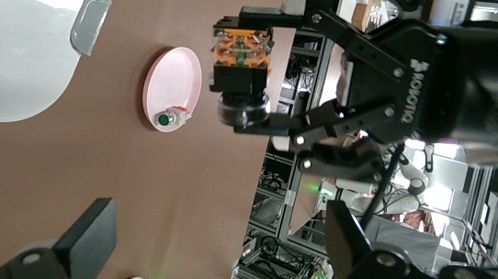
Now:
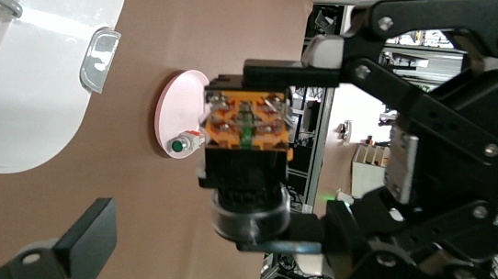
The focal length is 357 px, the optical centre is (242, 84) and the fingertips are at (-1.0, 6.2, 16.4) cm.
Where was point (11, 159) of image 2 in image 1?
[0, 108]
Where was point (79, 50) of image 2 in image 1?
[70, 13]
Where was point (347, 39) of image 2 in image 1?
out of view
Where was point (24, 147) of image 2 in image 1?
[14, 98]
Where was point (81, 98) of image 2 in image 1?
[70, 58]
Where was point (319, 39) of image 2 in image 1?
out of view
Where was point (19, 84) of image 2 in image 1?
[12, 39]
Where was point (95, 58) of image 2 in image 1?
[85, 21]
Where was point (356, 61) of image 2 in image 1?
[313, 10]
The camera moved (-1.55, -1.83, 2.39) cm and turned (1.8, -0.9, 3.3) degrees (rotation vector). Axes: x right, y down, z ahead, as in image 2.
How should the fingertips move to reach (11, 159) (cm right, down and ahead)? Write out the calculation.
Match in image 1: (0, 108)
Lens distortion: small
Without the rotation = (0, 108) rotated by (-1.8, 0.9, -3.3) degrees = (9, 133)
Parallax in y = 133 - 159 = -26 px
Pixels from centre = 133 - 84 = 49 px
Depth = (focal length * move down - pixels from centre * move ahead) / parallax = (357 * (-1.83) - 49 * 2.39) / (-26) = (-653.31 - 117.11) / (-26) = -770.42 / (-26) = 29.6 cm
Right of the camera: about -19.4 cm
Down from the camera: about 6.3 cm
Offset = (right, down, depth) - fingertips = (-19.4, 6.3, 29.6) - (-1.0, 6.2, 16.4) = (-18.4, 0.1, 13.2) cm
Between the fingers? no
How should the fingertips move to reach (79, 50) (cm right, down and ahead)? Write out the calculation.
Match in image 1: (70, 13)
Lens distortion: small, but the shift is too small to rely on once the turn is undone
Depth: about 32.7 cm
Right of the camera = (x - centre x) * depth / focal length = (79 - 242) * 32.7 / 357 = -14.9 cm
Down from the camera = (y - centre y) * depth / focal length = (50 - 84) * 32.7 / 357 = -3.1 cm
Offset = (right, down, depth) - fingertips = (-14.9, -3.1, 32.7) - (-1.0, 6.2, 16.4) = (-13.9, -9.3, 16.3) cm
Between the fingers? no
